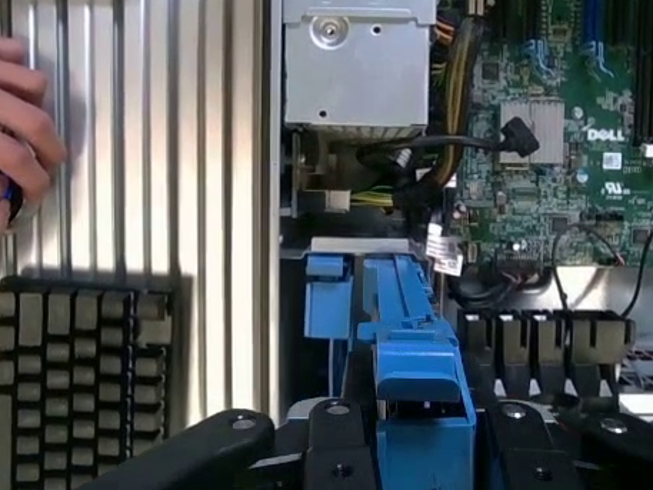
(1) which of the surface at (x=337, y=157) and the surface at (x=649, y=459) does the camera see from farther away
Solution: surface at (x=337, y=157)
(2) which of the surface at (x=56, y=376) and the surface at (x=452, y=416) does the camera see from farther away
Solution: surface at (x=56, y=376)
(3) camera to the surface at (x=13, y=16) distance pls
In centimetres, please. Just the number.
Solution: 41.3
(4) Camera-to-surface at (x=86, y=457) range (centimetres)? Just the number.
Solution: 41.1
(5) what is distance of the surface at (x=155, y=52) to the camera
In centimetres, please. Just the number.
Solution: 41.0
